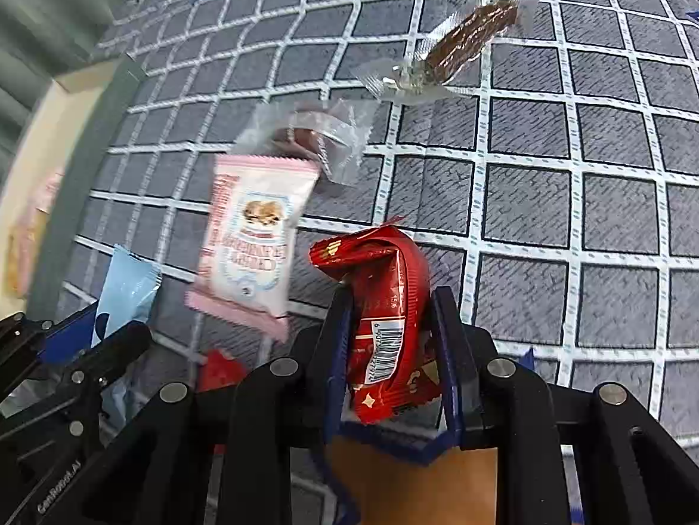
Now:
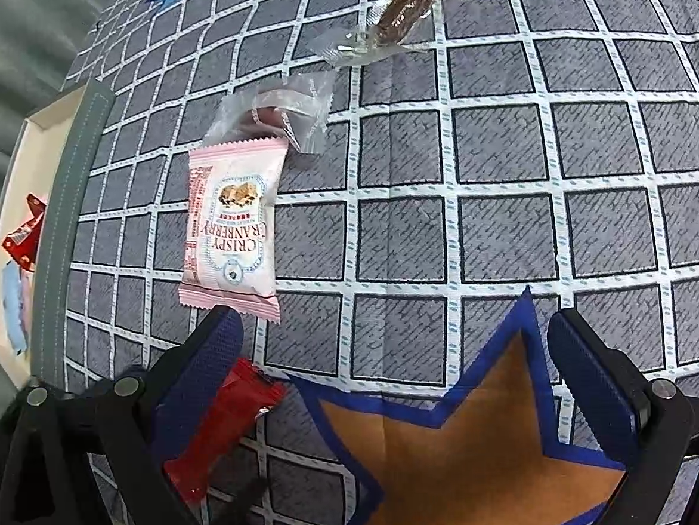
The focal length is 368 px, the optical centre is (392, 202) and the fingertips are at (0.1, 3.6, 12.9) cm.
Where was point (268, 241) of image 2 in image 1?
[286, 262]
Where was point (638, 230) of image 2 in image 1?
[643, 309]
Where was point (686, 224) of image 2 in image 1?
[690, 308]
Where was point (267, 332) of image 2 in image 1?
[271, 350]
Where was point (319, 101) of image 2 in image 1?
[357, 132]
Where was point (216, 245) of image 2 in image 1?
[233, 259]
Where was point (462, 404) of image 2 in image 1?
[452, 447]
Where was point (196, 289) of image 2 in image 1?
[206, 295]
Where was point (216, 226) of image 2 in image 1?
[236, 240]
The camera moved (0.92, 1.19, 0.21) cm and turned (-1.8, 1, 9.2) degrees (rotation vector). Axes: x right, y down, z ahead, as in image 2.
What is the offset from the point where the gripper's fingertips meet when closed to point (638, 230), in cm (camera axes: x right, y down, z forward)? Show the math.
Same point in image 1: (643, 309)
Lens distortion: too large to triangulate
Depth by eye ≈ 11.9 cm
Right of the camera ≈ 9.5 cm
Down from the camera ≈ 1.0 cm
From the fingertips = (right, down, depth) − fingertips = (9.5, 1.0, 11.9) − (0.1, 3.6, 12.9) = (9.4, -2.6, -1.0) cm
Between the fingers? no
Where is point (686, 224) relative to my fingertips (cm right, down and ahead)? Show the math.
Same point in image 1: (690, 308)
Lens distortion: too large to triangulate
Depth by eye ≈ 11.3 cm
Right of the camera ≈ 11.8 cm
Down from the camera ≈ 0.9 cm
From the fingertips = (right, down, depth) − fingertips = (11.8, 0.9, 11.3) − (0.1, 3.6, 12.9) = (11.7, -2.7, -1.6) cm
Between the fingers? no
